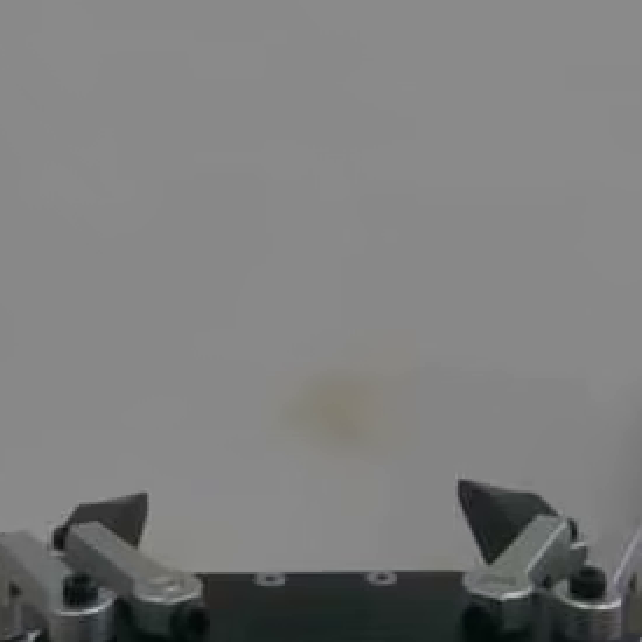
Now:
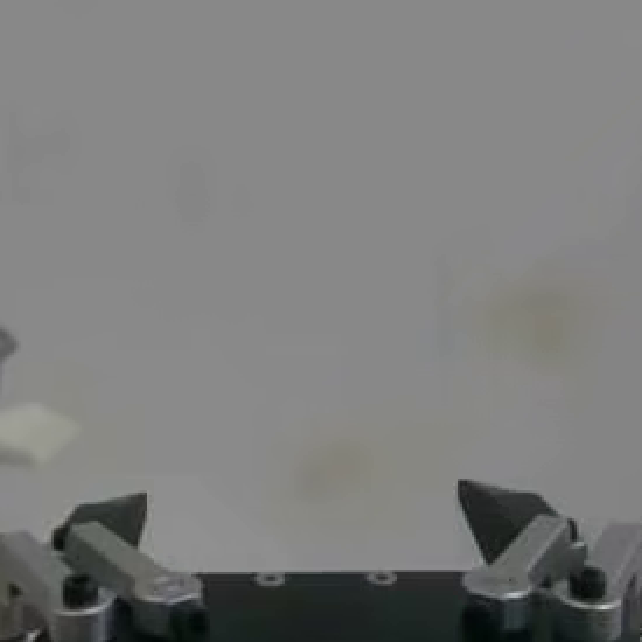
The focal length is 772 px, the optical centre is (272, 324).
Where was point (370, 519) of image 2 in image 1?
hidden
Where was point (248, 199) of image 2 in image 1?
[39, 321]
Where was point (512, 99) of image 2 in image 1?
[287, 207]
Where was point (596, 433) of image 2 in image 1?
[397, 515]
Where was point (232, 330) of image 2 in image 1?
[33, 453]
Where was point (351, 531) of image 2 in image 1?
out of view
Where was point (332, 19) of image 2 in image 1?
[109, 142]
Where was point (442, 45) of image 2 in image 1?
[217, 161]
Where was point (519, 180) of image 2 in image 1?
[301, 283]
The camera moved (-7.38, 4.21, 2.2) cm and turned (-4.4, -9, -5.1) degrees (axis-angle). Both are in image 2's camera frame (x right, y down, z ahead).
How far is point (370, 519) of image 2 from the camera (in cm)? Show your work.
Match in image 1: hidden, so can't triangulate
Estimated depth: about 69.4 cm
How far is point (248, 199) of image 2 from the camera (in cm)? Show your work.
Match in image 1: (39, 321)
Lens distortion: small
Corrected for the turn = (39, 321) rotated by (4.4, 9, 5.1) degrees = (169, 248)
Parallax in x = 169 - 248 = -79 px
Pixels from centre = 169 - 272 = -103 px
Depth = (focal length * move right - pixels from centre * move ahead) / parallax = (772 * (-7.38) - (-103) * 2.2) / (-79) = (-5697.36 - (-226.6)) / (-79) = -5470.76 / (-79) = 69.3 cm
